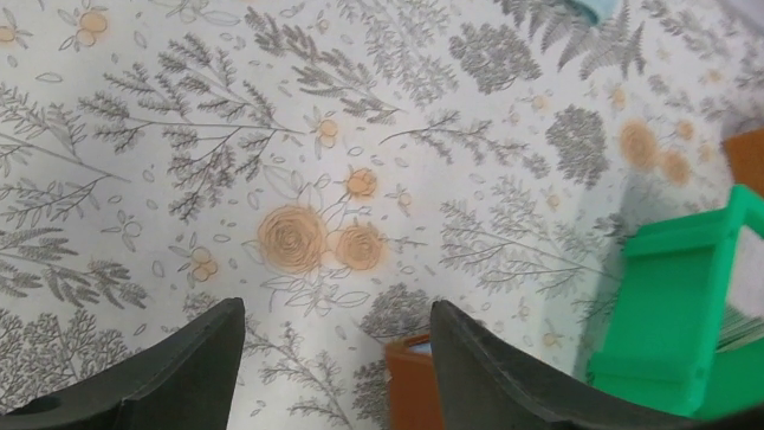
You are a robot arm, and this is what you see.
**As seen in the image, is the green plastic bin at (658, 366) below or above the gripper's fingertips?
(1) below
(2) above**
(1)

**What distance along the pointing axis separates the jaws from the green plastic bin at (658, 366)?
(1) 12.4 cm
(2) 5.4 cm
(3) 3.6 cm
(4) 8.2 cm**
(2)

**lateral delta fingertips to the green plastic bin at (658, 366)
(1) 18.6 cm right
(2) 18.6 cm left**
(1)

